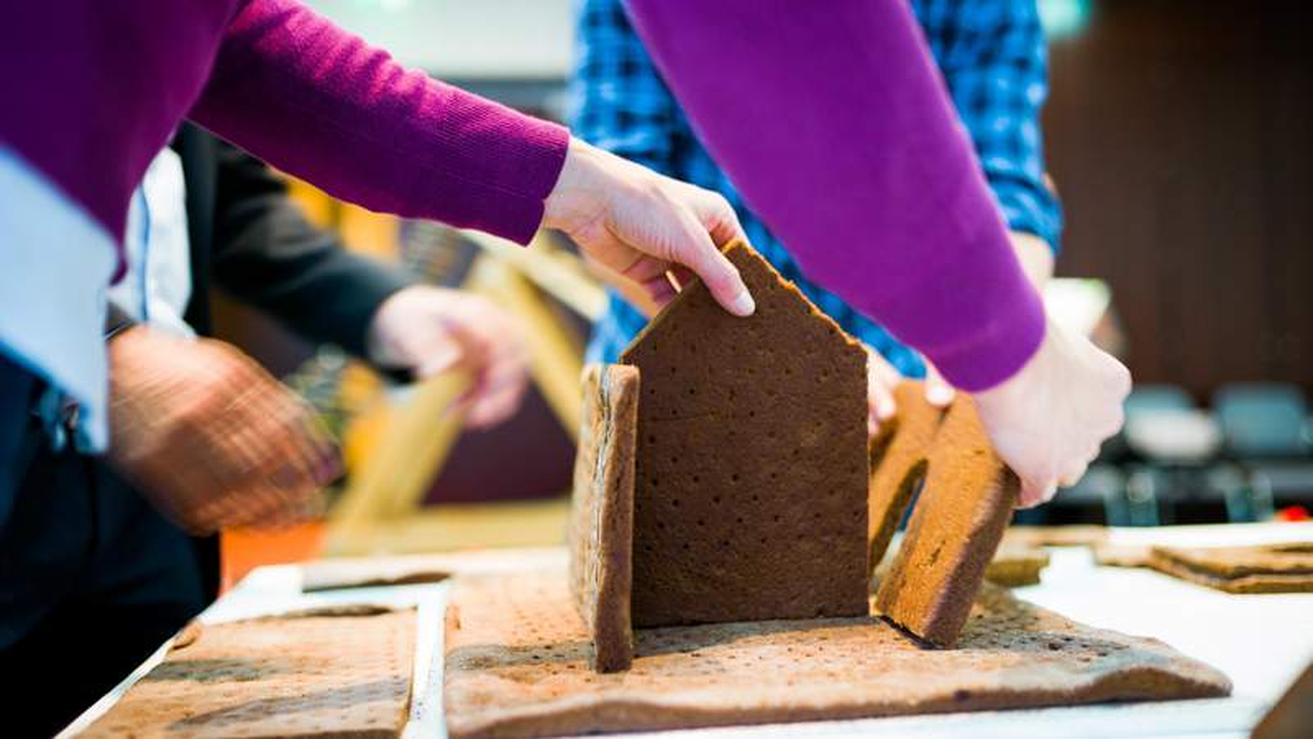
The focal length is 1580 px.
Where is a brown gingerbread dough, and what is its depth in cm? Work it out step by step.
Location: (749, 460)
Edges: (745, 618), (752, 250)
Size in the image = sqrt((752 - 745)^2 + (618 - 250)^2) = 368 px
Real size: about 22.5 cm
Distance from the camera = focal length * real size / size in the image = 1580 * 22.5 / 368 = 96.6 cm
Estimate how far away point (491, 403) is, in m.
1.261
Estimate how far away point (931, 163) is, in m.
0.803
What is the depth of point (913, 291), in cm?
82.2
